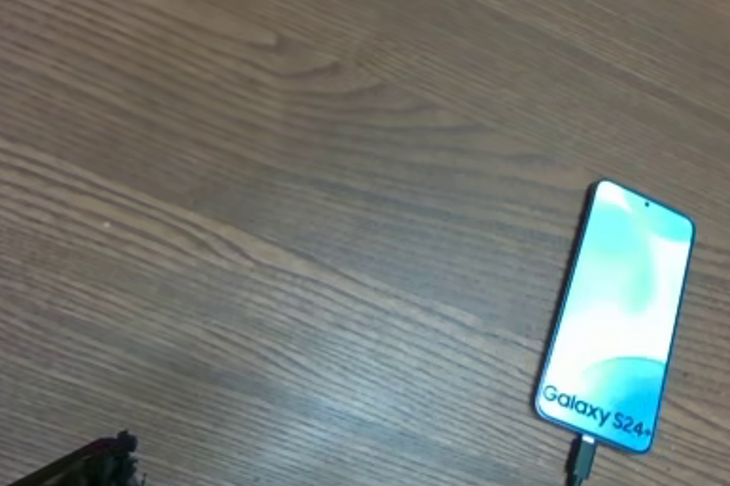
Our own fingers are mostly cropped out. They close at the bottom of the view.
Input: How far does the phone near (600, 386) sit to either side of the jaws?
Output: Should be 9.4 cm to the right.
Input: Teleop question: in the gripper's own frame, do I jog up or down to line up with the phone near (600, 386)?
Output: Shift down.
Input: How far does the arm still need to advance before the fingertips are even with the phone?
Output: 21.3 cm more.
